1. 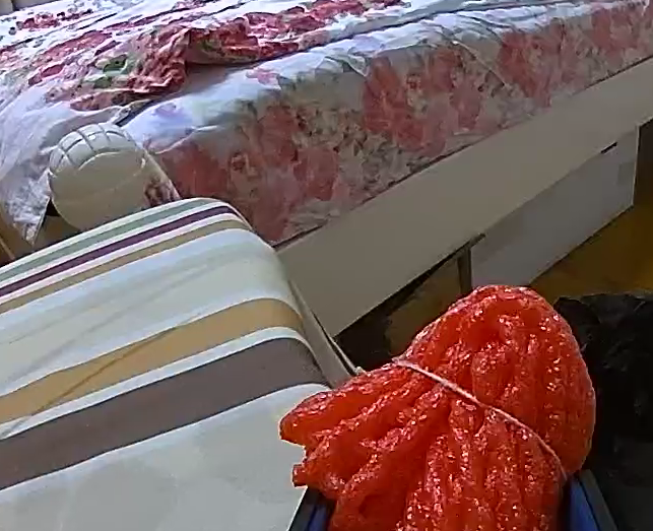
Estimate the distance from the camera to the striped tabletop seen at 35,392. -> 9.5 in
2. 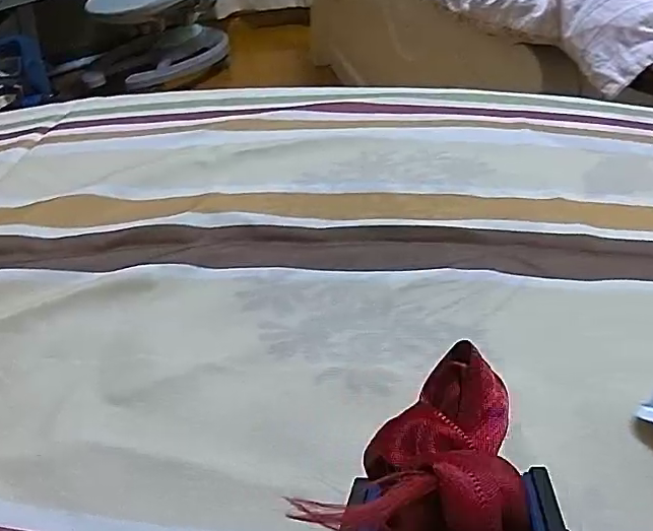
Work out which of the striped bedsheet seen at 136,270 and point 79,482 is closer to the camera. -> point 79,482
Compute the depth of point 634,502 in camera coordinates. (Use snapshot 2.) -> 5.7 in
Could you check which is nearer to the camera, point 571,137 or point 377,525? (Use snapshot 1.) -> point 377,525
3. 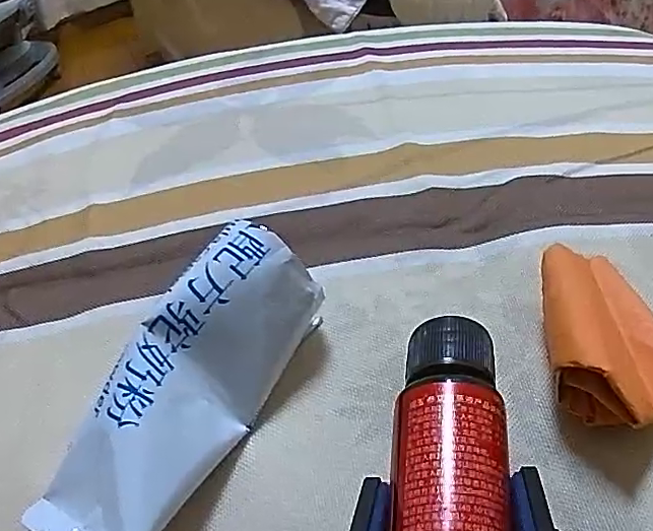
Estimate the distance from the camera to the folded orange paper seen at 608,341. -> 5.0 in
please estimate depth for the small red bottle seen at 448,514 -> 3.8 in
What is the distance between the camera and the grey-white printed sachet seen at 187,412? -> 5.3 in
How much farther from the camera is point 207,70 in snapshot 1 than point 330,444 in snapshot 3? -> 21.1 in
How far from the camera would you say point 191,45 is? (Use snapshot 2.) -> 89.4 in
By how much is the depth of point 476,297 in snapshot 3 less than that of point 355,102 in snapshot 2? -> 7.9 in
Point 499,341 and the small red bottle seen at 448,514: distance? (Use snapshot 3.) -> 2.7 in
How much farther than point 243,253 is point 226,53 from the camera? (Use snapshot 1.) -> 14.3 in
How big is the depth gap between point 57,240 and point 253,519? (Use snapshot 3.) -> 3.6 in
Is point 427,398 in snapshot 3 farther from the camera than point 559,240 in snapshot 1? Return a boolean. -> false
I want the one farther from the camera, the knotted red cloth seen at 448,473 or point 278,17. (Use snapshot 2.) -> point 278,17
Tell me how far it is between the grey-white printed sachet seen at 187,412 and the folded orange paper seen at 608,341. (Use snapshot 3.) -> 3.7 in
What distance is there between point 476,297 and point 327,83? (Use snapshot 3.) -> 6.1 in
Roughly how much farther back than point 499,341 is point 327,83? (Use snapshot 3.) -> 5.0 in
